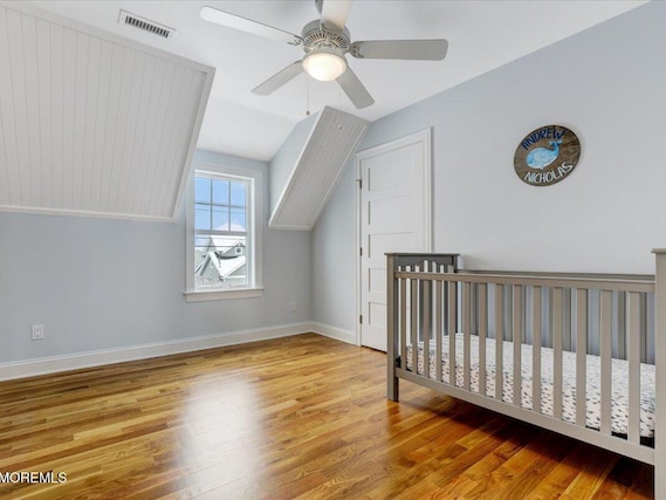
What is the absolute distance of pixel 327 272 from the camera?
13.9ft

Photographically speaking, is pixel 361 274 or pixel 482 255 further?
pixel 361 274

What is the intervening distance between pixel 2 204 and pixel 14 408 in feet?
5.00

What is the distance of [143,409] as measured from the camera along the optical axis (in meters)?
2.16

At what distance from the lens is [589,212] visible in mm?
2216

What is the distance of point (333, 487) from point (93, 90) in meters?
2.79

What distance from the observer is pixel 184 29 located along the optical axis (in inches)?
84.9

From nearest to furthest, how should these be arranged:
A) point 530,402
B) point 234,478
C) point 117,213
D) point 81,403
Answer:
point 234,478 → point 530,402 → point 81,403 → point 117,213

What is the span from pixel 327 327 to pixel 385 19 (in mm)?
3140

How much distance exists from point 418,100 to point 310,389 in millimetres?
2563

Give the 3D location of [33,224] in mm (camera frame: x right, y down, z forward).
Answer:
(-2409, -206, 2795)

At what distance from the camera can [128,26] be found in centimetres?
211

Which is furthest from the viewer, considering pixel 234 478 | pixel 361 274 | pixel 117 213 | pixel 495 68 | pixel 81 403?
pixel 361 274

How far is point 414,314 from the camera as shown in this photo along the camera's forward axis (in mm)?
2254

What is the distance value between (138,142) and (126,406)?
197cm

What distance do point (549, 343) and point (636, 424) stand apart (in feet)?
3.17

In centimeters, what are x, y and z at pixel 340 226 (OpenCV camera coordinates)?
(8, -27, 405)

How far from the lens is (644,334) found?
1985mm

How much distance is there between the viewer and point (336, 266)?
4088 mm

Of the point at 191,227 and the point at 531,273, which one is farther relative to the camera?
the point at 191,227

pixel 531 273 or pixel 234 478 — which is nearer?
pixel 234 478

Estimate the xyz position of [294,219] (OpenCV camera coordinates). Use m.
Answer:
(-0.46, -0.36, 4.23)

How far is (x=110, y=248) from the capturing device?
3.14 m
